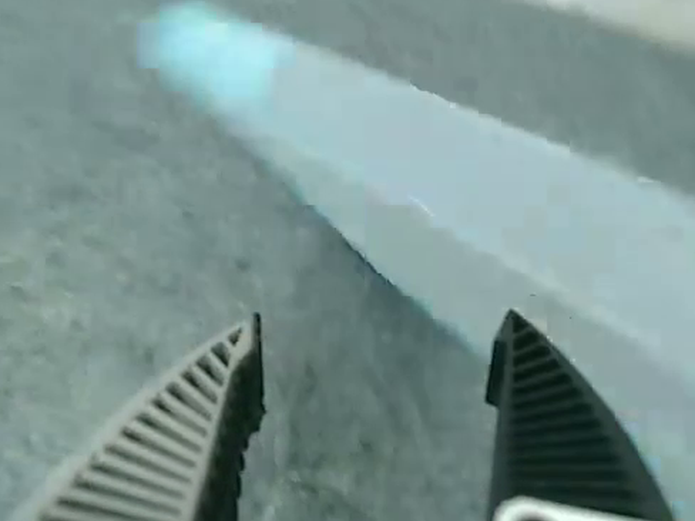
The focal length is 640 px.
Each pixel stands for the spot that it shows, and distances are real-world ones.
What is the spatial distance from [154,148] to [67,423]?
13.1 centimetres

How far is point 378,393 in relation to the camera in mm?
262

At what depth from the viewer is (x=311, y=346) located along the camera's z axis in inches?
10.42

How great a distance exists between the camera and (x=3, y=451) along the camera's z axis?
21.3 centimetres

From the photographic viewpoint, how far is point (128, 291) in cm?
25.6

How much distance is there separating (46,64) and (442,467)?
0.256 m

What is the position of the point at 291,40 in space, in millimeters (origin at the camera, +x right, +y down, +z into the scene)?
(-32, -124, 361)

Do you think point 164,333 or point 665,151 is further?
point 665,151

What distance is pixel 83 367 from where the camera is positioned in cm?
23.6

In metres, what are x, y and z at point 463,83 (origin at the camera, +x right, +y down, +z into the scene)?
(0.069, -0.105, 0.381)

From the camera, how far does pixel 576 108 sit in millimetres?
395

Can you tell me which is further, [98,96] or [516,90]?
[516,90]

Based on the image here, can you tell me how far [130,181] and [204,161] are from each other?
0.036 metres

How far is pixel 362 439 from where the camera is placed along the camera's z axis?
9.84 inches

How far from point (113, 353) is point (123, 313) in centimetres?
1.7

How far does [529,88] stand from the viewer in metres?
0.393

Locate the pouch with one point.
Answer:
(456, 224)

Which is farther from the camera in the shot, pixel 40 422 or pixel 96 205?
pixel 96 205
